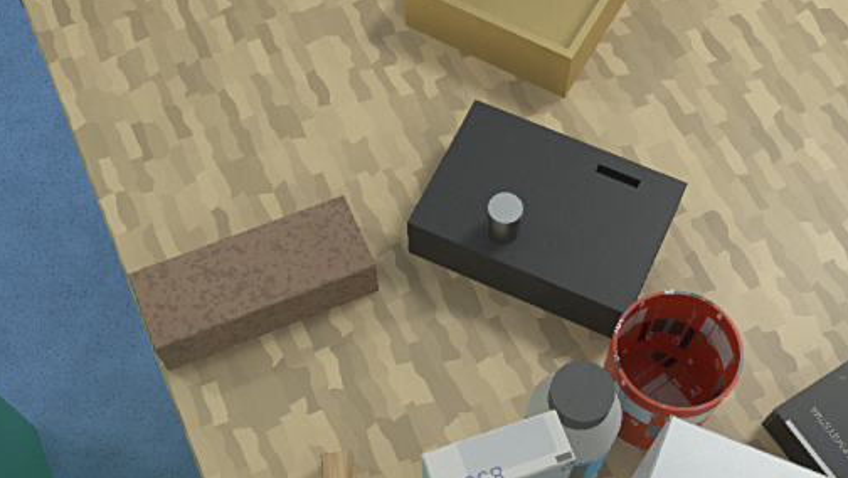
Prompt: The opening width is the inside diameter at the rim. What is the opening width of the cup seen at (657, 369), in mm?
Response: 61

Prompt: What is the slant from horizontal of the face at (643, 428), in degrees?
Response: 88

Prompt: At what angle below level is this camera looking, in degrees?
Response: 62

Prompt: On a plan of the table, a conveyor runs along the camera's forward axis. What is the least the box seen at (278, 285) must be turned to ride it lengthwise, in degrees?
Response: 68

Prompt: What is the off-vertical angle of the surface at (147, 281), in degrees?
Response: 90

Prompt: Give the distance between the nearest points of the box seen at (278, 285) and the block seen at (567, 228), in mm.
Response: 26

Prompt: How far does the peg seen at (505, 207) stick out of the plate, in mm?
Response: 24

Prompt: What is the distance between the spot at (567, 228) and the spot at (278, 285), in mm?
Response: 165

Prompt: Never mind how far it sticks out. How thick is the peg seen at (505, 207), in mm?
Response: 19

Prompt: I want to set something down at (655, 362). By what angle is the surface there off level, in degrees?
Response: 0

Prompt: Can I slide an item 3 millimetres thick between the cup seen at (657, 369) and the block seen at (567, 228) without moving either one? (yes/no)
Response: Yes

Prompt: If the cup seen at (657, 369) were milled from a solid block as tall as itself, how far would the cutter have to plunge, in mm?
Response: 72

